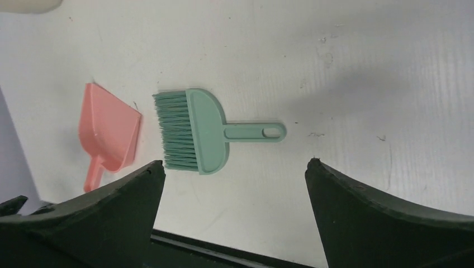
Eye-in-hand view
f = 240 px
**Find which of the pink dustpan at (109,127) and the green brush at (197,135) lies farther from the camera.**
the pink dustpan

